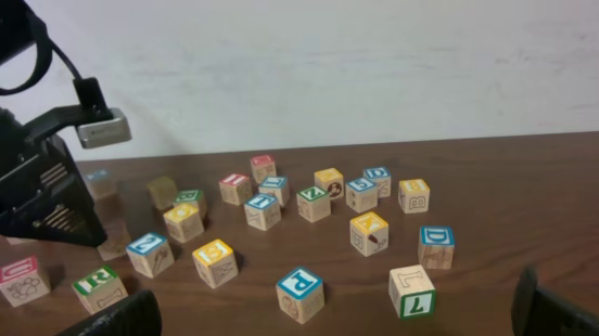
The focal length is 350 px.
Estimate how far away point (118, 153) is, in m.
0.62
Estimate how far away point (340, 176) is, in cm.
46.1
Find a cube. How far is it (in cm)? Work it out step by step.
Pixel: (23, 282)
Edges: (15, 262), (29, 300)
Size in the image = sqrt((29 - 15)**2 + (300 - 262)**2) = 40 px
Real size ~ 4.0 cm
Depth = focal length * real size / size in the image = 350 * 4.0 / 40 = 35.0 cm
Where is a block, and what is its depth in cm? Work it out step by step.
Pixel: (300, 286)
Edges: (284, 310), (318, 276)
Size in the image = sqrt((318 - 284)**2 + (310 - 276)**2) = 48 px
Real size ~ 4.2 cm
Depth = focal length * real size / size in the image = 350 * 4.2 / 48 = 30.6 cm
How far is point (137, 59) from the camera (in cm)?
54.3
